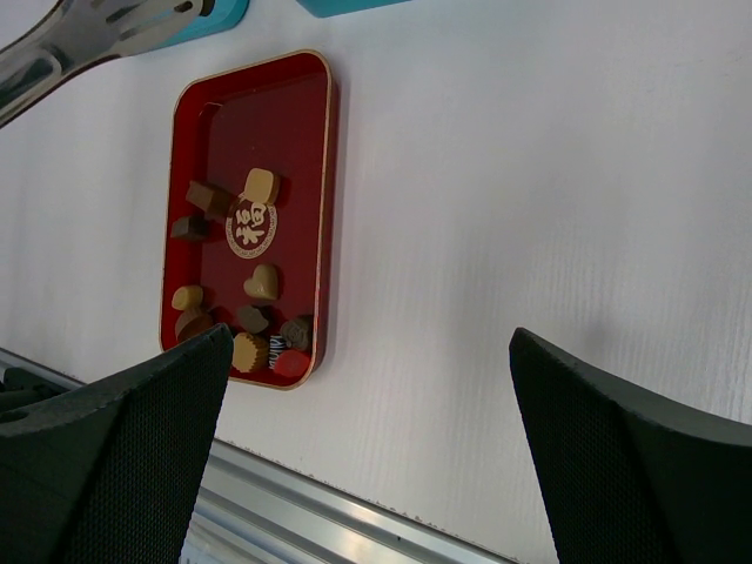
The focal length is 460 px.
Relative to my fingertips, how far to the side is the tray at 267,114? About 8.6 centimetres left, I think.
Where along the depth axis is the tray at 267,114, counting from the camera? That's 36.3 centimetres.
